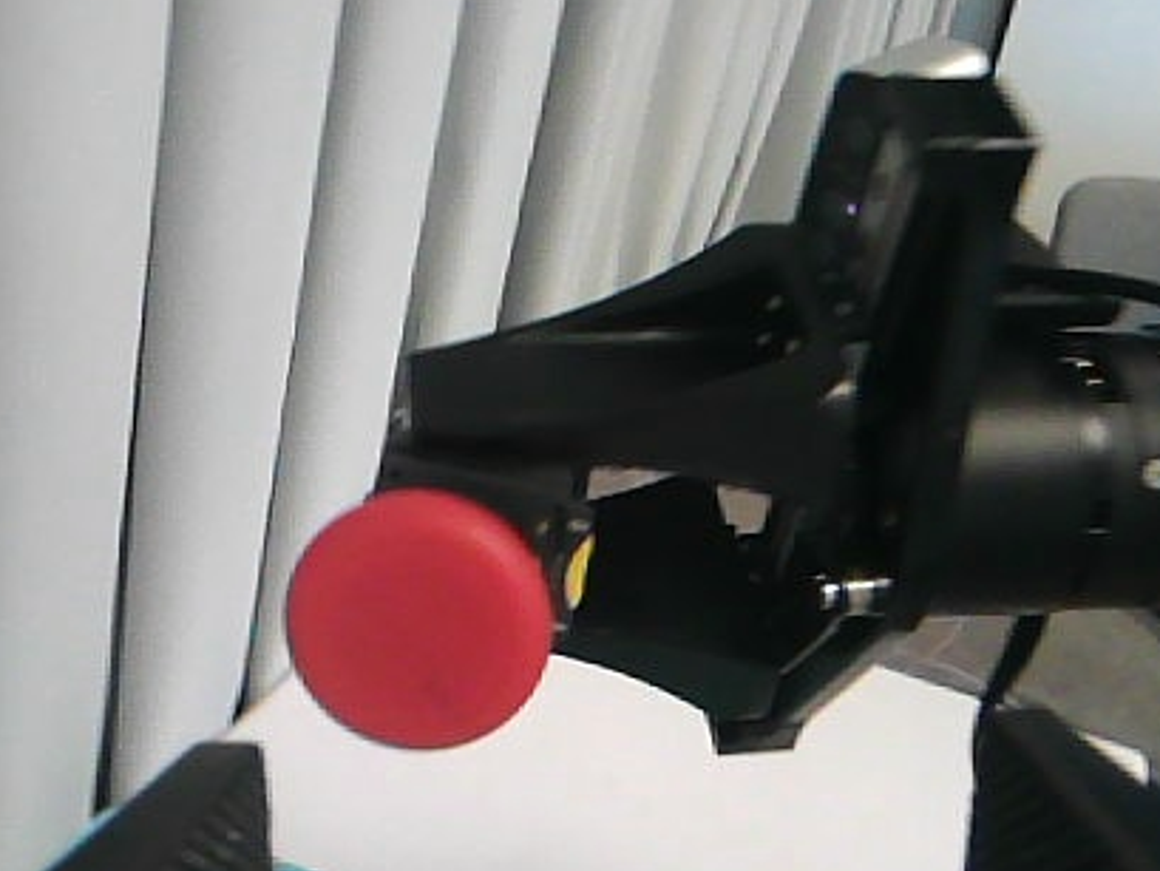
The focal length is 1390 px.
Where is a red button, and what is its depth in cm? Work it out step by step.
Pixel: (415, 600)
Edge pixels: (328, 529), (511, 711)
Size in pixels = sqrt((511 - 328)^2 + (711 - 529)^2) = 258 px
Actual size: about 3.7 cm
Distance = focal length * actual size / size in pixels = 1390 * 3.7 / 258 = 19.9 cm
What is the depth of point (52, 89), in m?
0.432
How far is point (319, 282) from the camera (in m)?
0.684
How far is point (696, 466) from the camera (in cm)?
23.0
